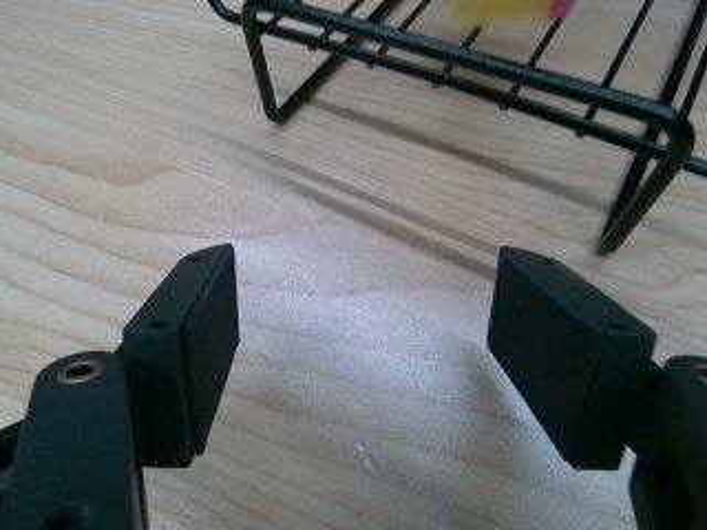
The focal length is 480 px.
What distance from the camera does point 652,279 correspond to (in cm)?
12.6

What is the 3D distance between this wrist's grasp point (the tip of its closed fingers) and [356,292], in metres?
0.014

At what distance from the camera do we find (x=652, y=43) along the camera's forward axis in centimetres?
17.7

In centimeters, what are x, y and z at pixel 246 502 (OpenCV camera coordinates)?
(-2.3, 5.0, 10.0)

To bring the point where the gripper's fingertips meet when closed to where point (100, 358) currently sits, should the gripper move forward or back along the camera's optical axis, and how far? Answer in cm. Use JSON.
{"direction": "back", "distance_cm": 4.9}

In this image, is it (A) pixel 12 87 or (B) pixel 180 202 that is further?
(A) pixel 12 87

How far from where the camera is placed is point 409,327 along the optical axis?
121 millimetres

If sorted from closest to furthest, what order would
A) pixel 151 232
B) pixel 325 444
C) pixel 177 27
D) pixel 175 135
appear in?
1. pixel 325 444
2. pixel 151 232
3. pixel 175 135
4. pixel 177 27

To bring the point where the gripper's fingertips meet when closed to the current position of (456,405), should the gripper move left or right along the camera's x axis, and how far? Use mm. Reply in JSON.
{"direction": "right", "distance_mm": 21}

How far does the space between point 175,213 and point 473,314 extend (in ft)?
0.299

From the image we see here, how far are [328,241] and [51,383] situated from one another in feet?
0.279

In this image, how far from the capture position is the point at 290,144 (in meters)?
0.157

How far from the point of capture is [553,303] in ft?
0.262

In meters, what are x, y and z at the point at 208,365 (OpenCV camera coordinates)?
(-0.024, 0.016, 0.077)

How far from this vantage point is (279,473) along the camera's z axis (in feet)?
0.339

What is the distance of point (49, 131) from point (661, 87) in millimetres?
212

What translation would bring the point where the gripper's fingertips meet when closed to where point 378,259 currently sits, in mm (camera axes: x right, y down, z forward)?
(4, -8, 19)

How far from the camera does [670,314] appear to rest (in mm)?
120

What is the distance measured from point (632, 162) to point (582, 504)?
3.83 inches

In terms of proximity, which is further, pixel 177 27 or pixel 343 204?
pixel 177 27

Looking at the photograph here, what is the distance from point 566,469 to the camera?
0.103 m

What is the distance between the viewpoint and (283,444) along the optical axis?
0.349 ft

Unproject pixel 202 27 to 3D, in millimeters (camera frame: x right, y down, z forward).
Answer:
(-63, -99, 196)

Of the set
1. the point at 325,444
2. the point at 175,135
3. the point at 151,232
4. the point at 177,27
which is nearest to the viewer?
the point at 325,444

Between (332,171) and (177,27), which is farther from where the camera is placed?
(177,27)

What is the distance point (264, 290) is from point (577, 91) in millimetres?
85

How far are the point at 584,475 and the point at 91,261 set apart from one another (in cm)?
13.5
